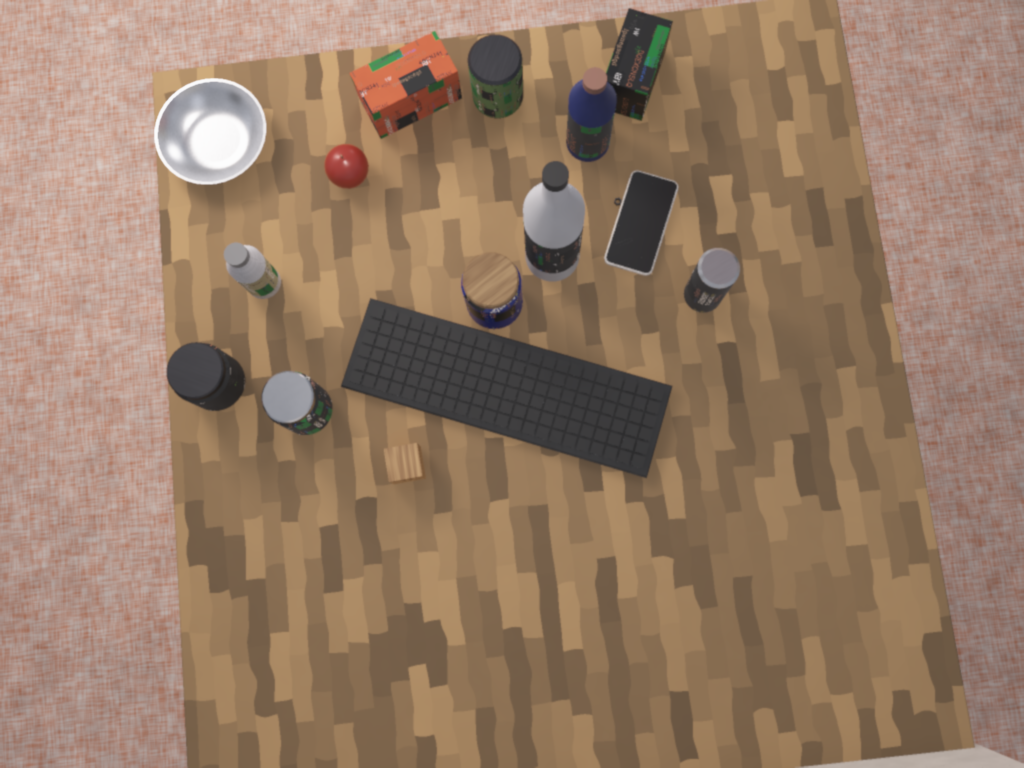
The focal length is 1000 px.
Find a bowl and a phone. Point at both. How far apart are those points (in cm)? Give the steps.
Bowl: at (210, 131), depth ≈ 144.4 cm
Phone: at (641, 223), depth ≈ 139.7 cm
Difference across the image ≈ 63.4 cm
Depth difference = 144.4 − 139.7 = 4.7 cm
Total distance = √(difference across the image² + depth difference²) = √(63.4² + 4.7²) = 63.6 cm
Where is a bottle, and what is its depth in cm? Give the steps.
Position in the image: (590, 116)
Edge pixels: (568, 111), (613, 117)
Size in pixels = √((613 − 568)² + (117 − 111)²) = 45 px
Actual size ≈ 6.0 cm
Distance = focal length × actual size ÷ size in pixels = 1000 × 6.0 ÷ 45 = 133.3 cm
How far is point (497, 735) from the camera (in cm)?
129.1
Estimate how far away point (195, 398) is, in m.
1.284
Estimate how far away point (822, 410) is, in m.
1.352
